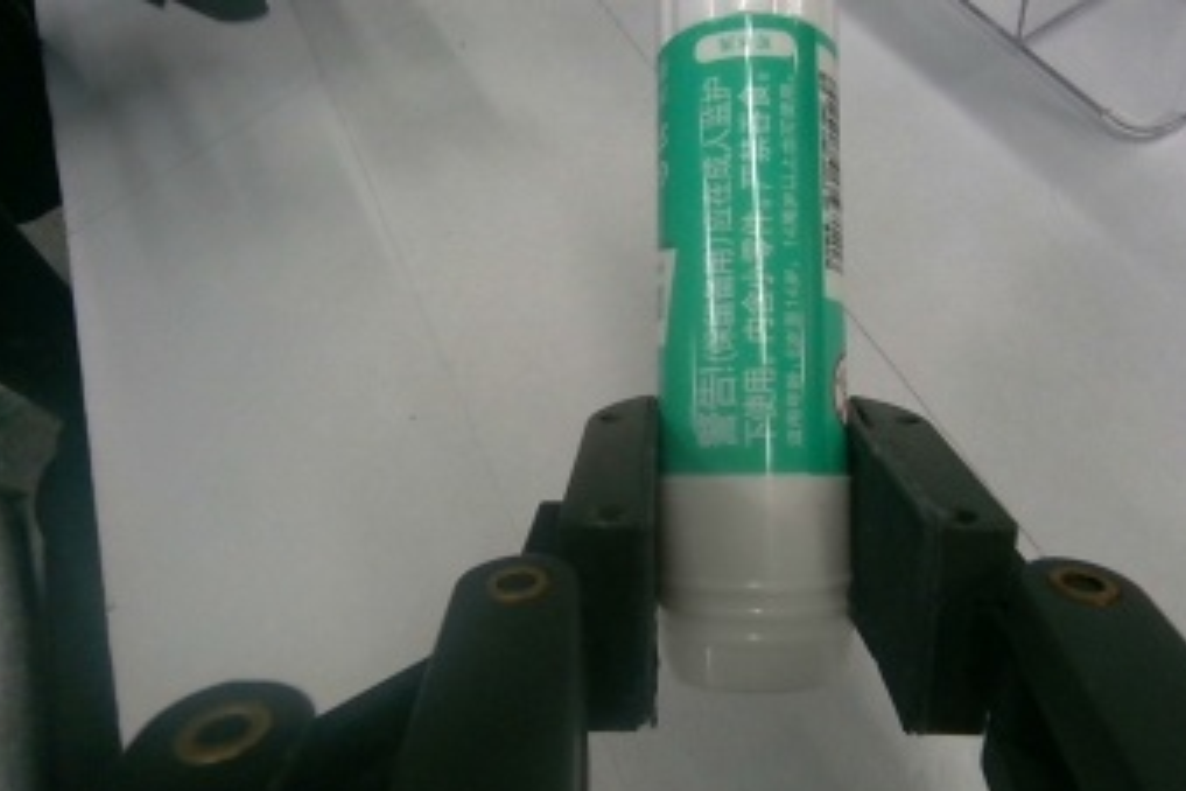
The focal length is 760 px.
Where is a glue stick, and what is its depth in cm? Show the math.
Location: (753, 484)
Edges: (663, 345), (842, 343)
Apparent size = sqrt((842 - 663)**2 + (345 - 343)**2) = 179 px
True size ~ 2.0 cm
Depth = focal length * true size / apparent size = 760 * 2.0 / 179 = 8.5 cm
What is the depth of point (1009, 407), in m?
0.157
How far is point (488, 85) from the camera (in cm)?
23.7
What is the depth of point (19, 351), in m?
0.423
